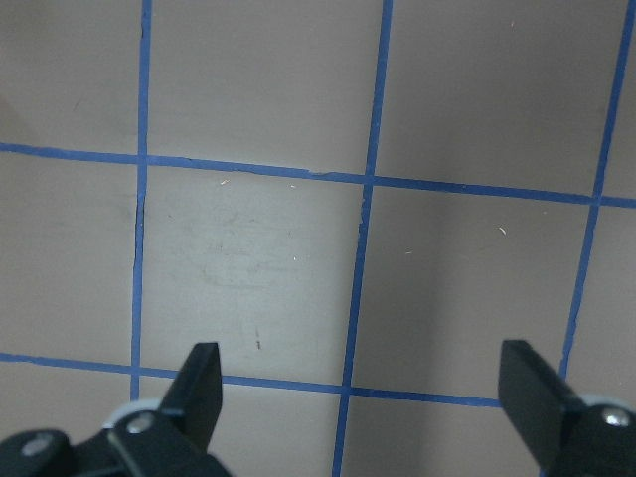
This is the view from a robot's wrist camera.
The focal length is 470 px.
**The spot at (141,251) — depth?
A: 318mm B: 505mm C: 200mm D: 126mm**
B

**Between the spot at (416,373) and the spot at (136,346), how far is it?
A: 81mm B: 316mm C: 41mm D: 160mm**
B

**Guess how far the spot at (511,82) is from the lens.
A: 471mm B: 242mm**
A

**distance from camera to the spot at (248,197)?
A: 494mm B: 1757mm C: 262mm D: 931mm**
A

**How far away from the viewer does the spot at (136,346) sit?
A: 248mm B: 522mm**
B

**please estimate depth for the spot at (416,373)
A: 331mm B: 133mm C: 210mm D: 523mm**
D

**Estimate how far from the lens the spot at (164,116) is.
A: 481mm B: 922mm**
A

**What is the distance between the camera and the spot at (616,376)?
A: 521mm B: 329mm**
A

